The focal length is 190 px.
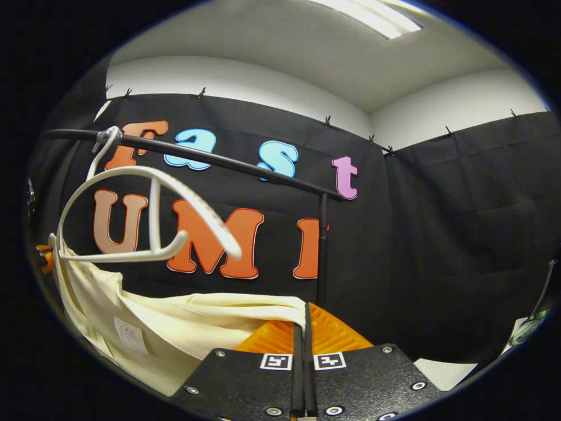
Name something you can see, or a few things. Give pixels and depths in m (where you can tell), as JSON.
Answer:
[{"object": "white hanger", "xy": [156, 216]}, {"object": "garment", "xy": [180, 327]}, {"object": "black rail", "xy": [227, 164], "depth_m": 0.270}]

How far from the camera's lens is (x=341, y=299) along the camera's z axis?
2.781 ft

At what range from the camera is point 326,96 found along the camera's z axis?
1.822m

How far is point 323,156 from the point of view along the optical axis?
99.0 centimetres

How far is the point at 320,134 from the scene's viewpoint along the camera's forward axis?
3.372 ft

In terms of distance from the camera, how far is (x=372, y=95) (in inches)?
66.04

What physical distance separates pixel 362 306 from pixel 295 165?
965mm

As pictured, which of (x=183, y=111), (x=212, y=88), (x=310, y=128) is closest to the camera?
(x=183, y=111)

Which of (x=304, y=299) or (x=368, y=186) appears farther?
(x=368, y=186)

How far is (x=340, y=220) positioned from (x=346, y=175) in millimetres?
300

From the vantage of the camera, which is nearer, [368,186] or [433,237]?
[433,237]

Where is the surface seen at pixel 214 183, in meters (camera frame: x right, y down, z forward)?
(-0.288, -0.134, 0.775)

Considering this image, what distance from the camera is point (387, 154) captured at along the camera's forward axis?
47.23 inches

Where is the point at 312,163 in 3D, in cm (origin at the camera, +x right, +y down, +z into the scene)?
(16.6, -28.5, 95.5)

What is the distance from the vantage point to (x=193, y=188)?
2.431ft

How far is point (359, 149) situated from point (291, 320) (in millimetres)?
1255

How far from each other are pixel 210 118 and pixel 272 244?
78.2 centimetres

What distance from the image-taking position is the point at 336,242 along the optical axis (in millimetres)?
906
